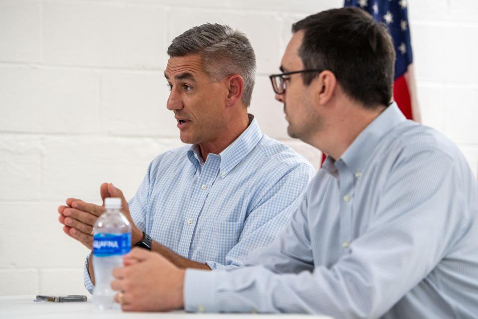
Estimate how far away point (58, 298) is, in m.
2.921
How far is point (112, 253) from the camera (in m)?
2.802
